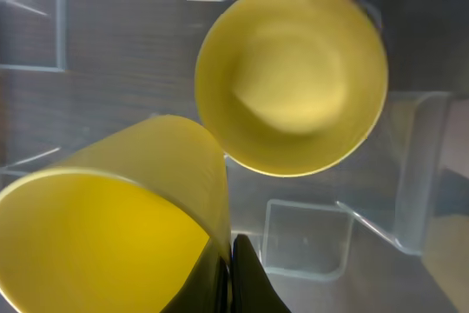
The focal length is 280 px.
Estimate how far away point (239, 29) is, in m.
0.206
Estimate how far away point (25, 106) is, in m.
0.275
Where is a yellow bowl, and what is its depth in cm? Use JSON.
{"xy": [287, 139], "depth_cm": 22.5}
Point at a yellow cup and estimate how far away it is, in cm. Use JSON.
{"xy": [100, 227], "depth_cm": 13.0}
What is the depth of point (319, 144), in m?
0.206
